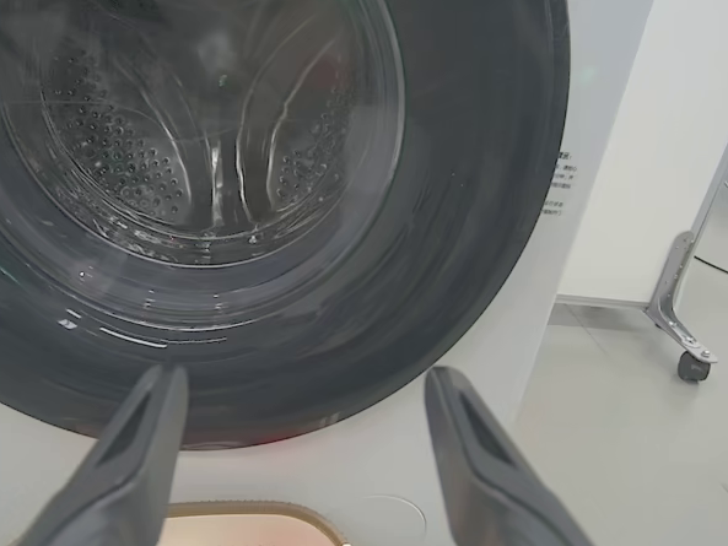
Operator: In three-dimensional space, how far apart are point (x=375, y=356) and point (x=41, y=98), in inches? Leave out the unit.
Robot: 11
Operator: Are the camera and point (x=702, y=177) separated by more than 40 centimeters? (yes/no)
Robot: Yes
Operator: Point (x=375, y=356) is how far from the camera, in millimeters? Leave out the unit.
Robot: 393
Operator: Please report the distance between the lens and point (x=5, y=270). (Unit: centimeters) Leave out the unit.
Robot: 36
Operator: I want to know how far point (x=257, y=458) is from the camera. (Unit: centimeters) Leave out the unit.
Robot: 47
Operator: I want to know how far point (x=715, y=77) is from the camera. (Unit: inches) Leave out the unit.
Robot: 38
